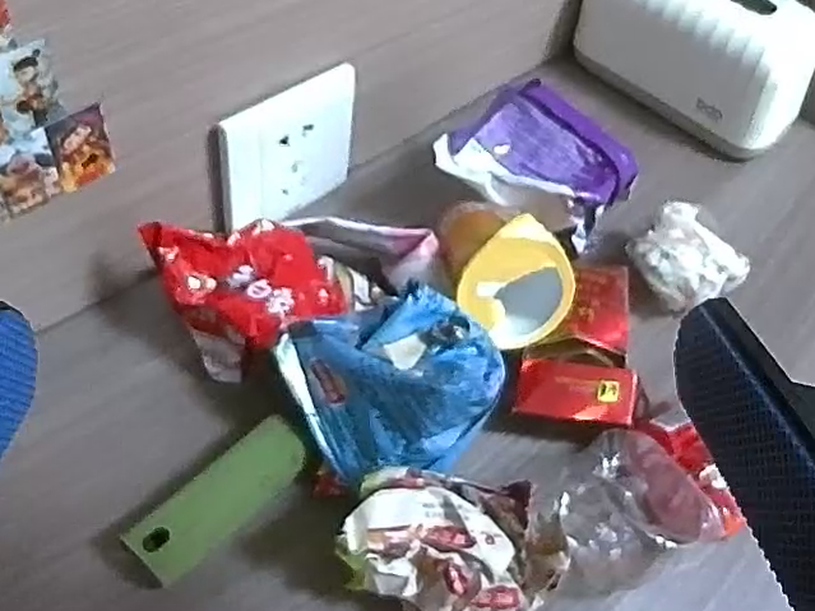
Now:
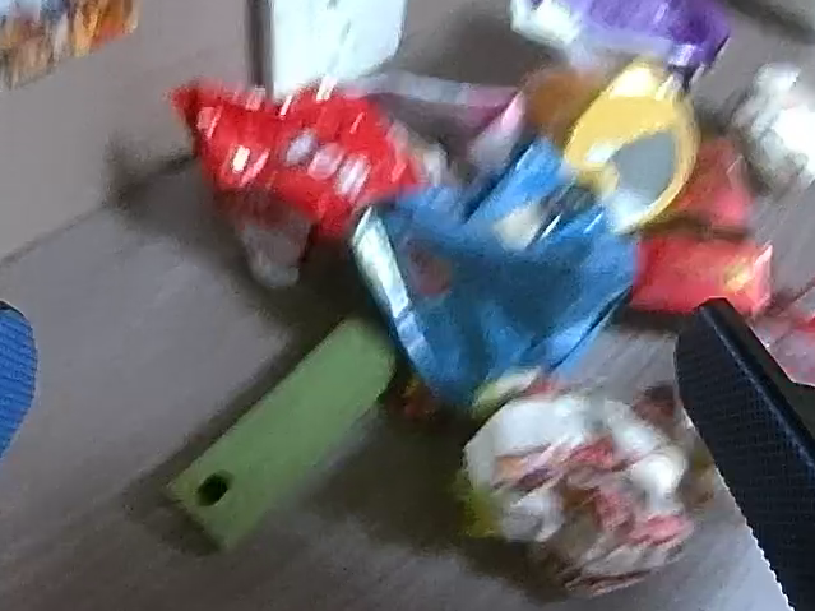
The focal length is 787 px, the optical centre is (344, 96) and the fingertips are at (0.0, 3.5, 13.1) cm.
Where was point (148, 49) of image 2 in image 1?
[124, 186]
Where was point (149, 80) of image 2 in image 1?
[125, 212]
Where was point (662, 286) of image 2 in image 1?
[542, 397]
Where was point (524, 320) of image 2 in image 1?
[402, 426]
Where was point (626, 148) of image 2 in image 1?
[512, 284]
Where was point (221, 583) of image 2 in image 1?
out of view
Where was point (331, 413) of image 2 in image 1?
[257, 485]
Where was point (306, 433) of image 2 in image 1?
[236, 499]
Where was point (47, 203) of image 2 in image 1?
[41, 305]
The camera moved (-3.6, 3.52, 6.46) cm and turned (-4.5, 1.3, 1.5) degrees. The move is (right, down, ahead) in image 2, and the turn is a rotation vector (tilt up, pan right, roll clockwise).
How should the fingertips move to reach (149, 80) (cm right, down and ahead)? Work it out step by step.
Same point in image 1: (125, 212)
Lens distortion: small
Without the rotation = (125, 212) rotated by (4.5, -1.3, -1.5) degrees = (110, 156)
Disparity in y = 156 - 80 = 76 px
Pixels from centre = 156 - 96 = 60 px
Depth = (focal length · move down - pixels from centre · move ahead) / disparity = (787 · 3.52 - 60 · 6.46) / 76 = (2770.24 - 387.6) / 76 = 2382.64 / 76 = 31.4 cm
Right of the camera ≈ -7.9 cm
Down from the camera ≈ -0.7 cm
Offset = (right, down, depth) - fingertips = (-7.9, -0.7, 31.4) - (0.0, 3.5, 13.1) = (-7.9, -4.2, 18.3) cm
Between the fingers? no
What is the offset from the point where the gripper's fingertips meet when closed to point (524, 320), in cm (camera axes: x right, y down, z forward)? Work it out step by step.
Same point in image 1: (402, 426)
Lens distortion: noticeable, but triangulation still works here
Without the rotation = (402, 426) rotated by (4.5, -1.3, -1.5) degrees = (390, 354)
Disparity in x = 390 - 524 = -134 px
Pixels from centre = 390 - 344 = 46 px
Depth = (focal length · move right - pixels from centre · move ahead) / disparity = (787 · (-3.6) - 46 · 6.46) / (-134) = (-2833.2 - 297.16) / (-134) = -3130.36 / (-134) = 23.4 cm
Right of the camera ≈ 5.6 cm
Down from the camera ≈ 7.0 cm
Offset = (right, down, depth) - fingertips = (5.6, 7.0, 23.4) - (0.0, 3.5, 13.1) = (5.6, 3.5, 10.3) cm
Between the fingers? no
